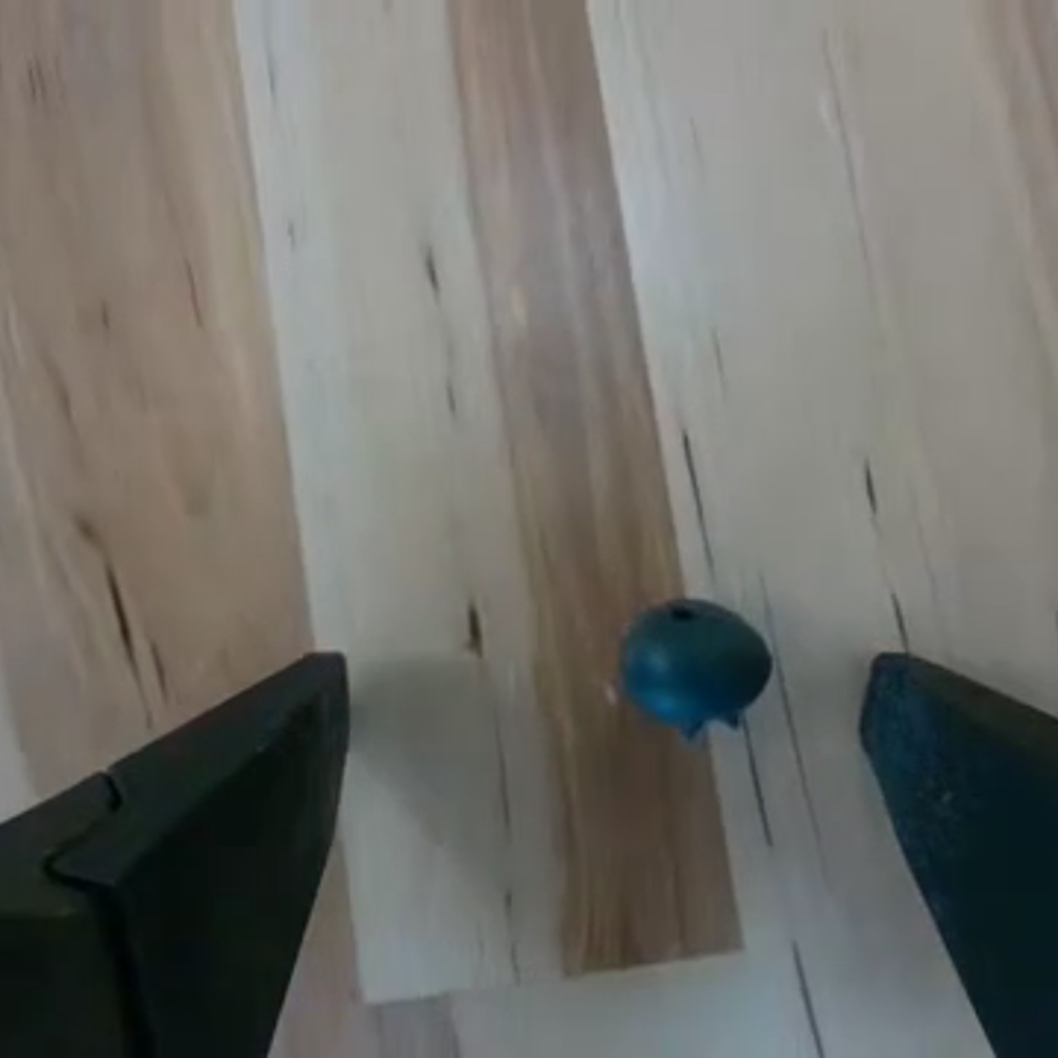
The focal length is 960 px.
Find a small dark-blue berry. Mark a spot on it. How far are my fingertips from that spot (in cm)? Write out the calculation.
Where the fingertips would meet: pixel (633, 704), depth ≈ 11.0 cm
Small dark-blue berry: pixel (695, 662), depth ≈ 10.2 cm
Ahead = object depth - fingertip depth = 10.2 - 11.0 = -0.8 cm
Right of the fingertips ≈ 0.6 cm
Down from the fingertips ≈ -0.6 cm
Straight-line distance = √(ahead² + right² + down²) = √((-0.8)² + 0.6² + (-0.6)²) = 1.2 cm
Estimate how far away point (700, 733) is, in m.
0.111
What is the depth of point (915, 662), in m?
0.104
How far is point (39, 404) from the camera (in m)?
0.116
